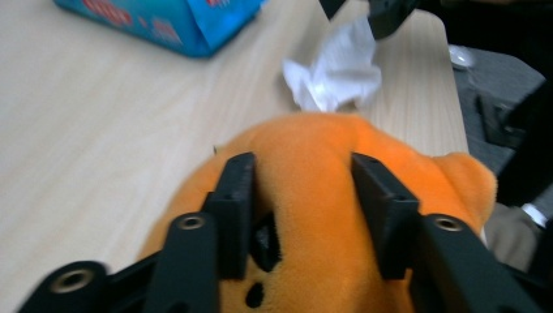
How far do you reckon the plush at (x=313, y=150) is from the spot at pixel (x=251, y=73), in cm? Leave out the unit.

17.5

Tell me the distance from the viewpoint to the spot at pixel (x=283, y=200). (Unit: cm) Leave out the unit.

9.0

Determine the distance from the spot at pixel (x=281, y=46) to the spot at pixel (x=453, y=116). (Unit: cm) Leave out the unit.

17.7

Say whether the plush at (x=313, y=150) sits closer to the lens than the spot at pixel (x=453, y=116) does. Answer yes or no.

yes

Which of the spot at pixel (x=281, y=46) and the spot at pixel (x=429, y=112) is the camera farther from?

spot at pixel (x=281, y=46)

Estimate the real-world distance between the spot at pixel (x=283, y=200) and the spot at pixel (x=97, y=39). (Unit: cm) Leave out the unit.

29.3

